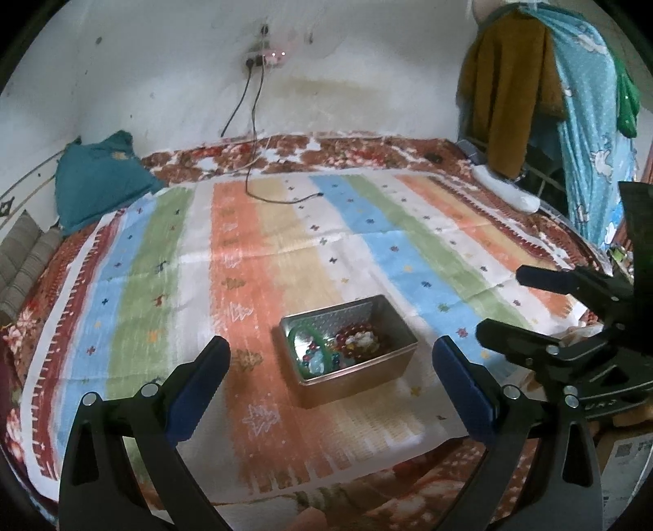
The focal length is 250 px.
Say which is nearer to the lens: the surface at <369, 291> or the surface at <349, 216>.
the surface at <369, 291>

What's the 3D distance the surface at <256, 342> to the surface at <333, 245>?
~10.4in

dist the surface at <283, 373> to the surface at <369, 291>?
~7.9in

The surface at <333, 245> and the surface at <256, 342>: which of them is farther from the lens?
the surface at <333, 245>

